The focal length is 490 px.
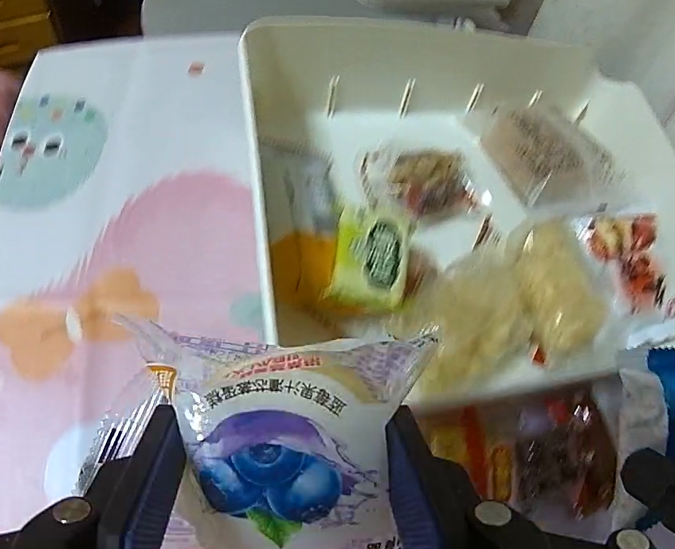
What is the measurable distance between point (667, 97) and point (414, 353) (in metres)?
0.555

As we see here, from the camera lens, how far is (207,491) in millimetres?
104

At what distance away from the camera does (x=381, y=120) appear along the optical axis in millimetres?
374

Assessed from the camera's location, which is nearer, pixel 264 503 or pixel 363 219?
pixel 264 503

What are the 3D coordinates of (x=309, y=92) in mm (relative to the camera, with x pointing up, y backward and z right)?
(135, -346, -18)

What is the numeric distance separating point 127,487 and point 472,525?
0.210ft

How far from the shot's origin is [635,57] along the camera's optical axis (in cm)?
48.6

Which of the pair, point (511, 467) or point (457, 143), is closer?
point (511, 467)

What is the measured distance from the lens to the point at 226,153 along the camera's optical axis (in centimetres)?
34.2

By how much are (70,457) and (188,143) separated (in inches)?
9.14

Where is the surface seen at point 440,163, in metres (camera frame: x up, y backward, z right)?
(0.076, -0.330, 0.072)

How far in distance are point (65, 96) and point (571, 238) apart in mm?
406

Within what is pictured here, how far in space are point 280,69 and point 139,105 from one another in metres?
0.121

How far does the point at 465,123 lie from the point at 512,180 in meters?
0.070

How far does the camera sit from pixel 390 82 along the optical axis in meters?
0.351

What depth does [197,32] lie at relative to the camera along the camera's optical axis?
0.684m

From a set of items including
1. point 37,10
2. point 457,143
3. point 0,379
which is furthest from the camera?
point 37,10

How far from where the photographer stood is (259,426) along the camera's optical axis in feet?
0.335

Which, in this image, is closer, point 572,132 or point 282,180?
point 282,180

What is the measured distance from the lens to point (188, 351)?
11.6cm

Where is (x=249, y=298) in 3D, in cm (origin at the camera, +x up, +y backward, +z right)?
(-1.4, -29.8, -5.4)

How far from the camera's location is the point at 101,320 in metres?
0.276

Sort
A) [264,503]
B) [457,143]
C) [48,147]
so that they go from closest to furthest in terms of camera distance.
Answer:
[264,503], [48,147], [457,143]
